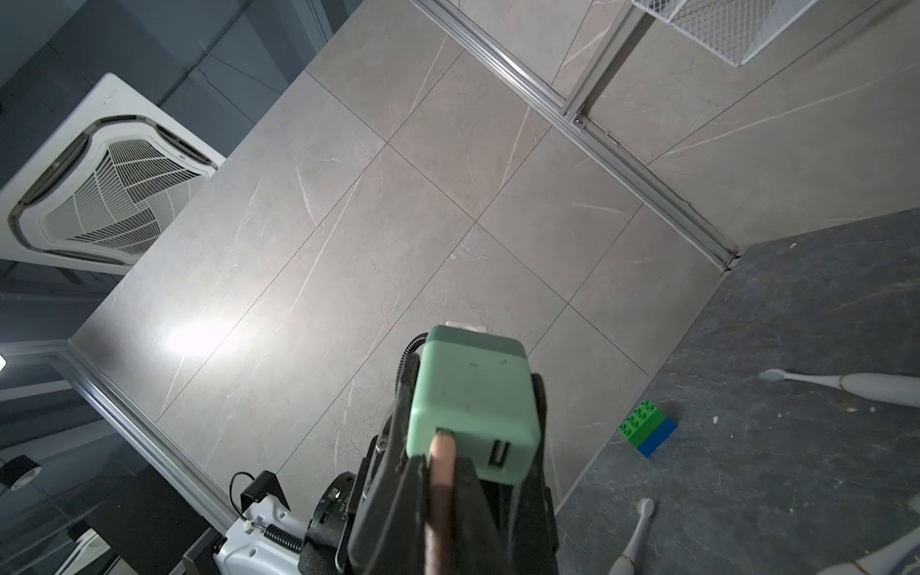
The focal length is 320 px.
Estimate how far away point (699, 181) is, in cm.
59.9
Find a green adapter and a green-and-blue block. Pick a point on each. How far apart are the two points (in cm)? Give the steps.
Green adapter: pixel (474, 400), depth: about 10.2 cm
Green-and-blue block: pixel (669, 426), depth: about 47.3 cm
Gap in the image plane: about 35.9 cm
Depth gap = 47.3 - 10.2 = 37.1 cm
Straight-line distance = sqrt(gap in the image plane^2 + depth gap^2) = sqrt(35.9^2 + 37.1^2) = 51.6 cm
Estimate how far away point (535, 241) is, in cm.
68.1
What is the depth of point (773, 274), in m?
0.504
